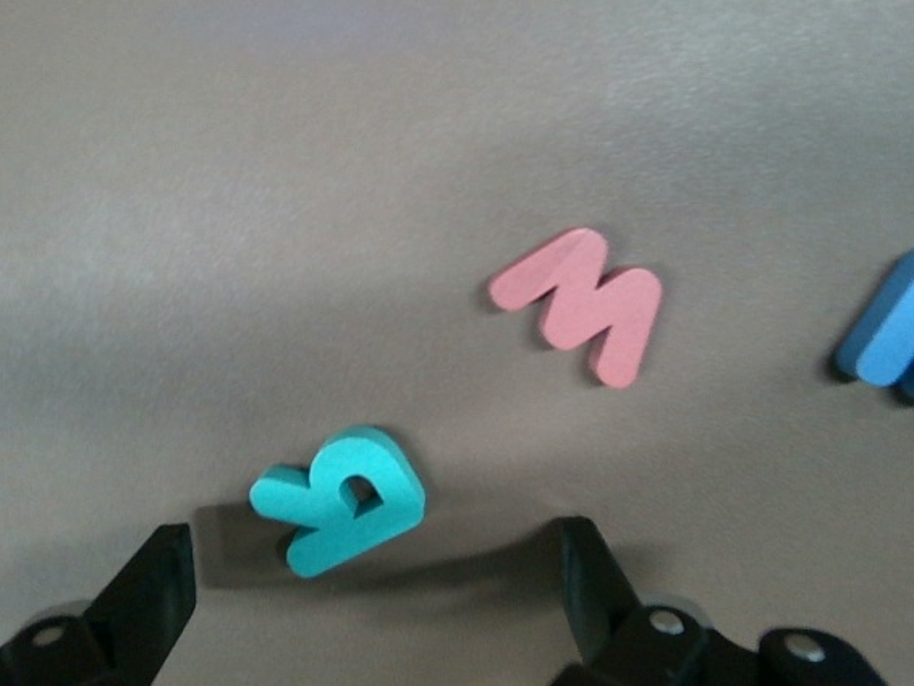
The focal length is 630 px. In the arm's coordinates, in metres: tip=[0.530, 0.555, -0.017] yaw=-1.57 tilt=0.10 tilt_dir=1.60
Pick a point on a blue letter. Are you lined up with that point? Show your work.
Blue letter: at (895, 326)
Spot straight below the gripper: (378, 529)
Gap right in the image ≈ 0.111 m
Gap up in the image ≈ 0.058 m
Image right, in the arm's axes = (cos(yaw), sin(yaw)) = (cos(-1.57), sin(-1.57)) = (0.001, -1.000)
Image up, in the arm's axes = (-sin(yaw), cos(yaw)) = (1.000, 0.001)
Move = gap right × image right + gap up × image up = 0.111 × (0.001, -1.000) + 0.058 × (1.000, 0.001) = (0.058, -0.111) m
Goal = tip + move = (0.530, 0.555) + (0.058, -0.111) = (0.588, 0.444) m
Distance to move = √(0.058² + (-0.111)²) = 0.125 m
Lined up (within 0.02 m)? 0.125 ≥ 0.02, so no
